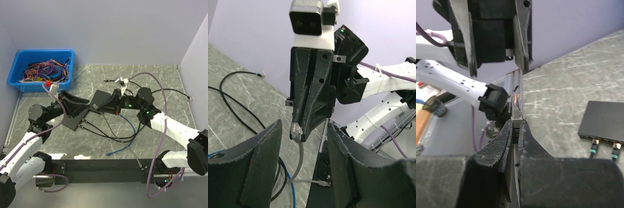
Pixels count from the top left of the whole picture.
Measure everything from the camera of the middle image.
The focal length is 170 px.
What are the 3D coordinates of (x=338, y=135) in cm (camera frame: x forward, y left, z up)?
(10.8, -1.7, -2.0)

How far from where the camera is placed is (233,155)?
0.074m

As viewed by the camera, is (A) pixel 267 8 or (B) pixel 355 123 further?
(A) pixel 267 8

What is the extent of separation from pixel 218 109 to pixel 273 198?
32.1cm

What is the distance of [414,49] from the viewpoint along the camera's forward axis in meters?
0.653

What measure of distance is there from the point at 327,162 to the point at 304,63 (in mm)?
463

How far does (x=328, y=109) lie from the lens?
25.7 cm

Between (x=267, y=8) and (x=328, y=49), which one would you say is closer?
(x=328, y=49)

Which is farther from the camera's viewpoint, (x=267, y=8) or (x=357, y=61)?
(x=267, y=8)

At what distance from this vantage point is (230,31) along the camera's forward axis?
0.788 m

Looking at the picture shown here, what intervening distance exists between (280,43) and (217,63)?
0.934ft

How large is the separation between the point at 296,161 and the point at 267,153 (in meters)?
0.477

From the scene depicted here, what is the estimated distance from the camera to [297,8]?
0.209 meters

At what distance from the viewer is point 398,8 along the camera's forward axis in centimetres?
61.3

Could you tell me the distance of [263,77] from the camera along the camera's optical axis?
0.848m

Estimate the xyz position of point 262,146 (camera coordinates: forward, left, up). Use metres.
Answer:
(0.093, 0.027, -0.023)

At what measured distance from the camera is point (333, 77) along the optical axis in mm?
254
